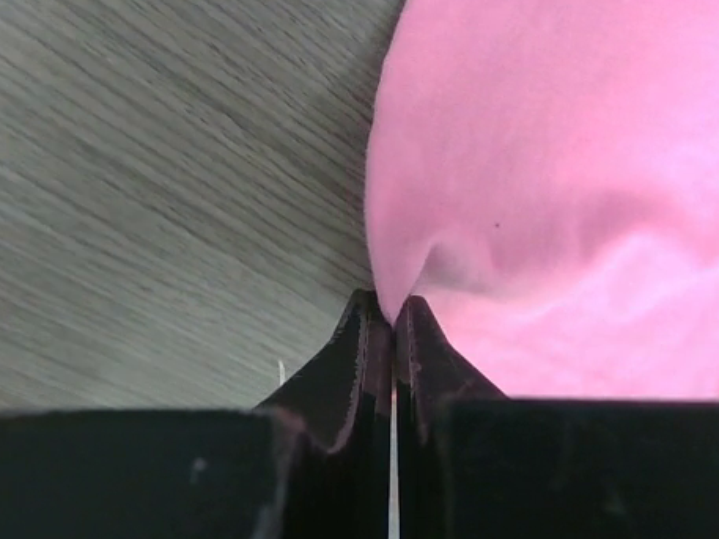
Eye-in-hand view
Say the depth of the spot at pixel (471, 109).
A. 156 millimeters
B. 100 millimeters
A.
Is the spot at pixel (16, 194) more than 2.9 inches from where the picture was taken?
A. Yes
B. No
A.
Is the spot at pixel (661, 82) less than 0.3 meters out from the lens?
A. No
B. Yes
B.
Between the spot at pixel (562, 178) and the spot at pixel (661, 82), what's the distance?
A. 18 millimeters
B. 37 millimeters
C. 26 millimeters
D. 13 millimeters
B.
